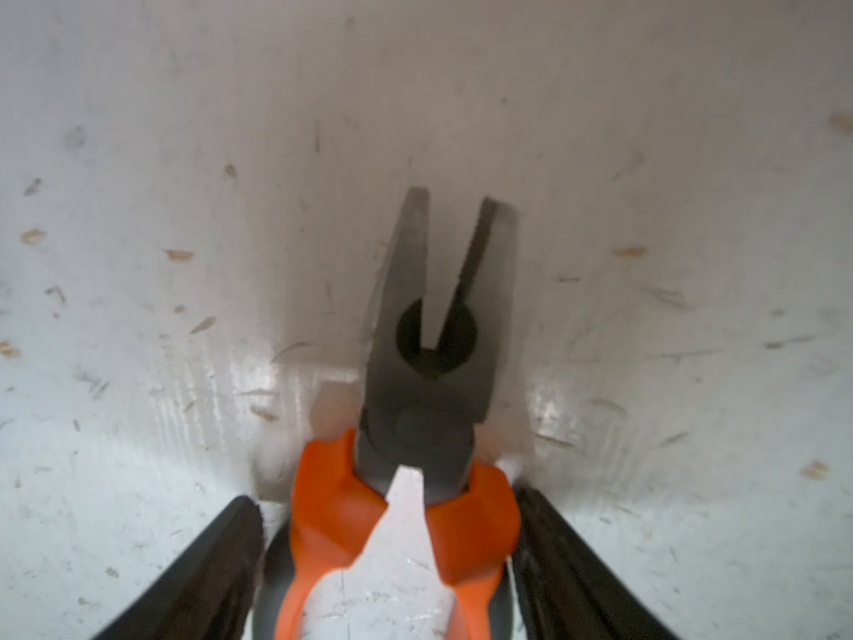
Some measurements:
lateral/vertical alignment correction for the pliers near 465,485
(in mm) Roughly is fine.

right: 18 millimetres / up: 22 millimetres

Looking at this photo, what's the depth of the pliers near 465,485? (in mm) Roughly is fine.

about 77 millimetres

